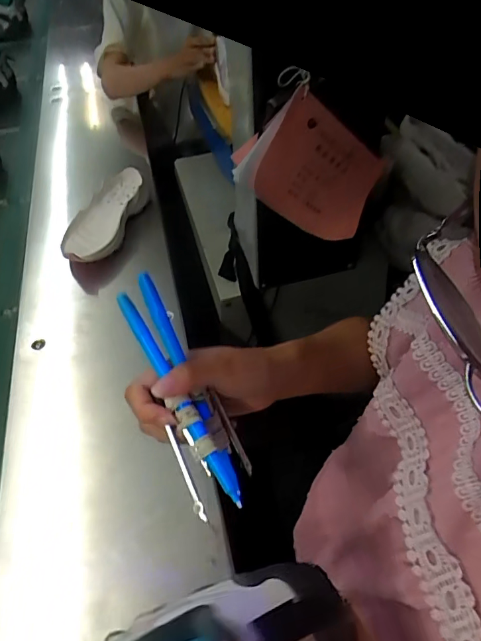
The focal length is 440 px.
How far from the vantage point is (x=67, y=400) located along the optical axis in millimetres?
549

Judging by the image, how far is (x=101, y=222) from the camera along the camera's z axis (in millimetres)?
747

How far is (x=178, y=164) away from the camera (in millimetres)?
951

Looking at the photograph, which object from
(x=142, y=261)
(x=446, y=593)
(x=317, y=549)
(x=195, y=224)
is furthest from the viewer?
(x=195, y=224)

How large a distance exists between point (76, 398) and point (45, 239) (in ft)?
1.159

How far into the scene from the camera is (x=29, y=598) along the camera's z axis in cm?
41.9

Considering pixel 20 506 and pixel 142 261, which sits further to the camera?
pixel 142 261

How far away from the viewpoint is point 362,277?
2.489 feet

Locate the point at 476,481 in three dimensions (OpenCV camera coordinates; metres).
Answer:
(0.143, 0.098, 0.270)

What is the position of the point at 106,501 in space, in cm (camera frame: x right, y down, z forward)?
(-14.2, 19.2, 47.2)

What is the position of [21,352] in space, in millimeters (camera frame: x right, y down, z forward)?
(-293, 43, 594)

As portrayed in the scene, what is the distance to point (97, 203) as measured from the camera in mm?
754

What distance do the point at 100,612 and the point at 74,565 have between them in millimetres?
51

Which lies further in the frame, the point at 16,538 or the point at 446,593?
the point at 16,538

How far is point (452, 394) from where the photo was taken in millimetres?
307

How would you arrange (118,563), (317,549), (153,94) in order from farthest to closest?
1. (153,94)
2. (317,549)
3. (118,563)

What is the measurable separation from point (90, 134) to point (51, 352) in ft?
2.470

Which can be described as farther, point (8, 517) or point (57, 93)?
point (57, 93)

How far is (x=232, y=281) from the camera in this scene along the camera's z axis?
740 millimetres

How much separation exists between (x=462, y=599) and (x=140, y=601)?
0.280 meters

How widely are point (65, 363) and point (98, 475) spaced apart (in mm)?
160

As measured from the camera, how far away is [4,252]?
0.943 m

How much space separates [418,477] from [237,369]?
0.497 ft
